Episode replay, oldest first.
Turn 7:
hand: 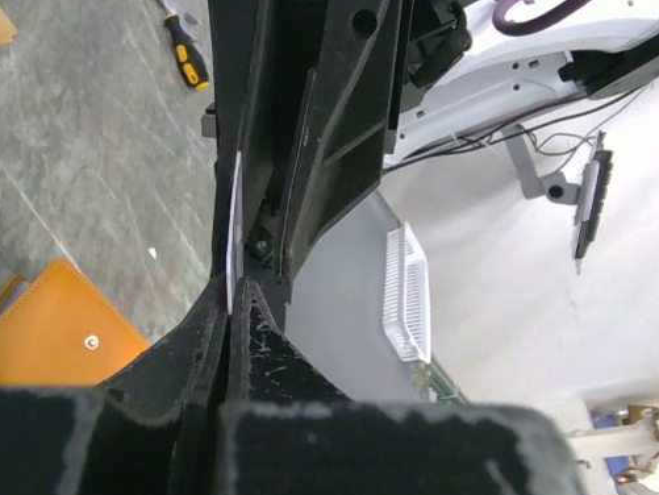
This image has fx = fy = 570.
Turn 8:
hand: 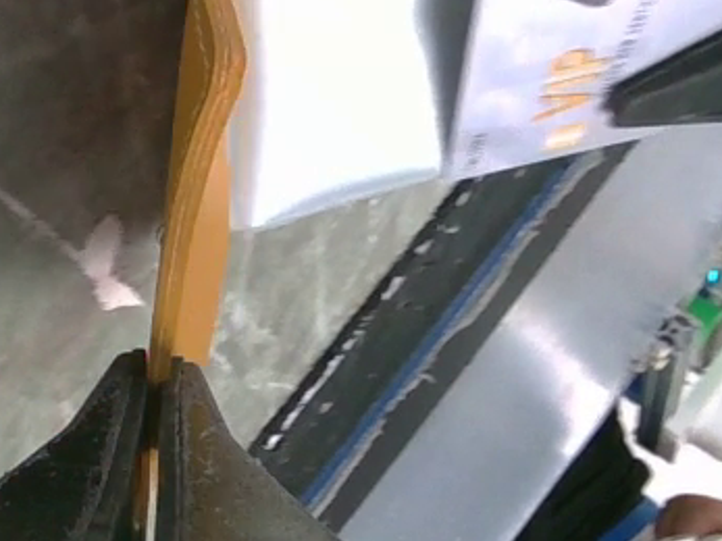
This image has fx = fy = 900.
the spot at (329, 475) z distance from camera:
365 millimeters
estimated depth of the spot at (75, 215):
180 millimeters
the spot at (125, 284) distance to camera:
205 millimeters
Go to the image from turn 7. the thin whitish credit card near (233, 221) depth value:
157 millimeters
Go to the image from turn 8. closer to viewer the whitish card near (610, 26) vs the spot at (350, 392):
the whitish card near (610, 26)
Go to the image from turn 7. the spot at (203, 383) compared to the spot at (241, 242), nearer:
the spot at (203, 383)
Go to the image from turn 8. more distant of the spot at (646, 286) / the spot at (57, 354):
the spot at (646, 286)
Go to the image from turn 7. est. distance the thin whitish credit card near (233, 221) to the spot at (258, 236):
19 millimeters
